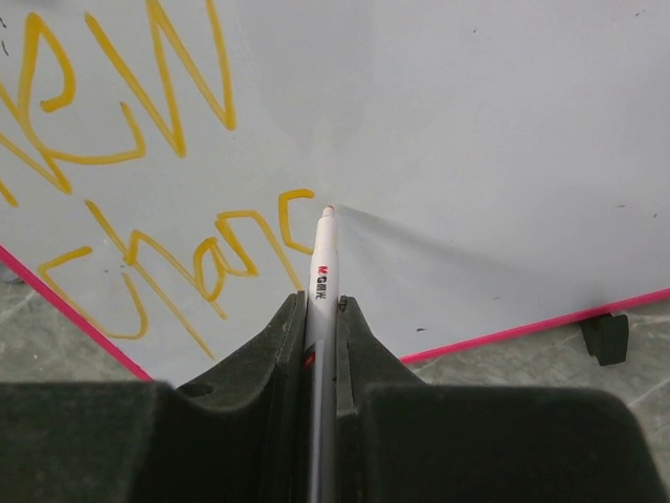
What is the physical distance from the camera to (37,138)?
16.6cm

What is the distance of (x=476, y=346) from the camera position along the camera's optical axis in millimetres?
271

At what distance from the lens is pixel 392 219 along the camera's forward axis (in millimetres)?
193

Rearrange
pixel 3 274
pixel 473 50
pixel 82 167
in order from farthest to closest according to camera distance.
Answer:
pixel 3 274, pixel 82 167, pixel 473 50

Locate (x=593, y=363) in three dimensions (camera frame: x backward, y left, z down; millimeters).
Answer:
(-254, -146, 63)

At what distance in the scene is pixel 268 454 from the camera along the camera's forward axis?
0.055 m

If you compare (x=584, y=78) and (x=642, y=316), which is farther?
(x=642, y=316)

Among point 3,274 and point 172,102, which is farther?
point 3,274

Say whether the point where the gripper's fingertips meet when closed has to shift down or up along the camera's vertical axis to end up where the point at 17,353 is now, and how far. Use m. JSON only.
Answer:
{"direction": "down", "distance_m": 0.062}

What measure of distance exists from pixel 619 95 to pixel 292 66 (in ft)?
0.379

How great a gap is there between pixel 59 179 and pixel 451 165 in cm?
15.3

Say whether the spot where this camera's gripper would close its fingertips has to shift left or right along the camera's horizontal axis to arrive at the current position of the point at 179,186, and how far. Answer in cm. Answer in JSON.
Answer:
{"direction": "left", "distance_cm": 5.8}

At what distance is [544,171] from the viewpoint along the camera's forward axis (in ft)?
0.585

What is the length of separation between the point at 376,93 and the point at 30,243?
16.0 centimetres

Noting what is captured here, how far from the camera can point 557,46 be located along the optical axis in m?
0.147

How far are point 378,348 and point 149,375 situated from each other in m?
0.206

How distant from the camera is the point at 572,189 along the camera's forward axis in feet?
0.605

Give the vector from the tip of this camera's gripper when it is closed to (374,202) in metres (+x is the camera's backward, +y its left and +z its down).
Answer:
(-0.038, -0.020, -0.038)

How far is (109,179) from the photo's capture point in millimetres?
178

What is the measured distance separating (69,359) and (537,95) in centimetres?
35.8

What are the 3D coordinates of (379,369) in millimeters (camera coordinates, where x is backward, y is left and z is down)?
(-83, -8, 22)

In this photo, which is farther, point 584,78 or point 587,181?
point 587,181

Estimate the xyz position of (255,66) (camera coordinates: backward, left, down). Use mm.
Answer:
(-151, 26, -61)

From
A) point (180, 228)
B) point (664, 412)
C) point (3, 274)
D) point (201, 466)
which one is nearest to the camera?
point (201, 466)

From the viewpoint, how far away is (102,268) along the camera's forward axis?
0.685 feet

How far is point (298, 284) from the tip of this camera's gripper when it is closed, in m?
0.070

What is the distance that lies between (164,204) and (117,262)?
0.042 m
